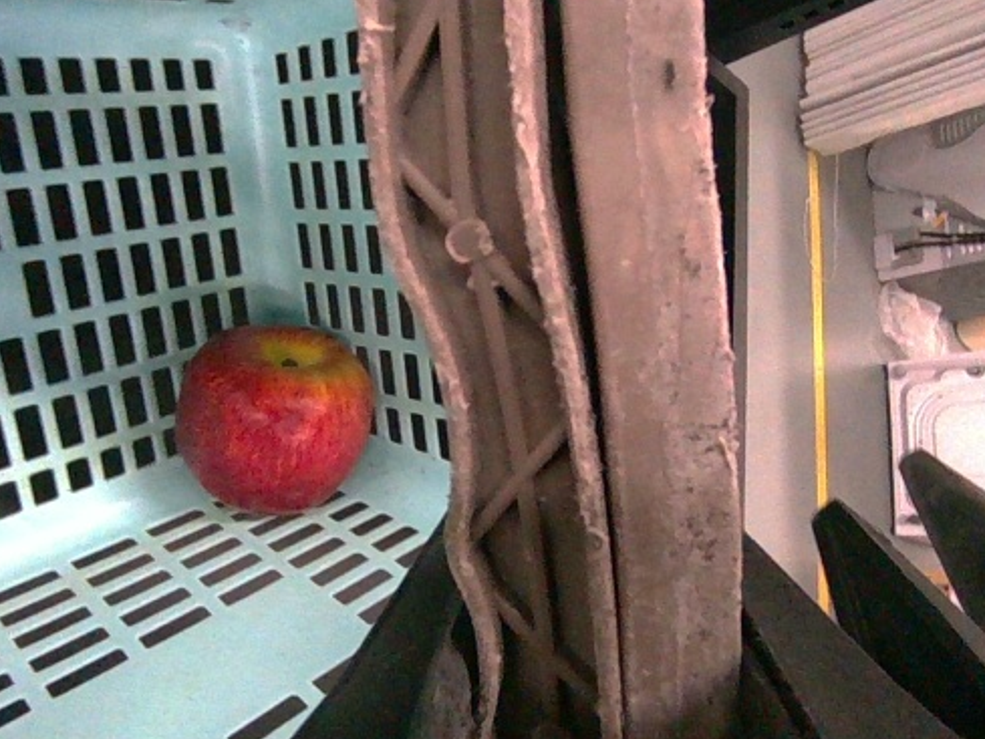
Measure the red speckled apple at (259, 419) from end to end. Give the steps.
Real size ≈ 7.2 cm
Opposite edges: (178, 419), (369, 419)
Size in pixels = 369 − 178 = 191 px
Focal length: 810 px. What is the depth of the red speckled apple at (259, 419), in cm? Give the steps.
Depth = focal length × real size ÷ size in pixels = 810 × 7.2 ÷ 191 = 30.5 cm
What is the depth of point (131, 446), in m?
0.327
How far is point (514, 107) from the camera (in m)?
0.068
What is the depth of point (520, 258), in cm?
7.4
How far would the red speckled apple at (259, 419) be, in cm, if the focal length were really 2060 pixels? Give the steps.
Depth = focal length × real size ÷ size in pixels = 2060 × 7.2 ÷ 191 = 77.7 cm
